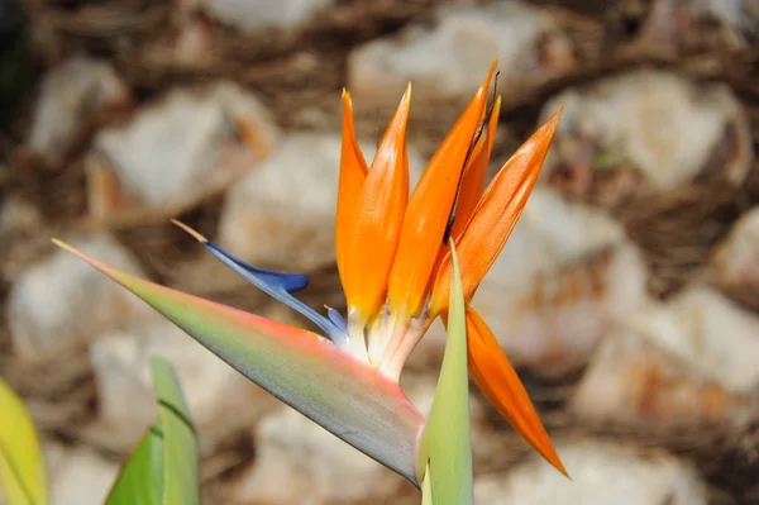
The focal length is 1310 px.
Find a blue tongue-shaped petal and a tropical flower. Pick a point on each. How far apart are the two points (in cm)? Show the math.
Blue tongue-shaped petal: at (273, 286), depth: about 54.9 cm
Tropical flower: at (382, 287), depth: about 52.8 cm
Gap across the image: about 4.5 cm
Depth gap = 54.9 - 52.8 = 2.1 cm
Distance = sqrt(gap across the image^2 + depth gap^2) = sqrt(4.5^2 + 2.1^2) = 5.0 cm
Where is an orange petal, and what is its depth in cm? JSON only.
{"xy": [433, 209], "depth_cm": 50.6}
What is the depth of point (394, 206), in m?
0.516
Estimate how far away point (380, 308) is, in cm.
53.7
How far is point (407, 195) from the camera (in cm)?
52.3
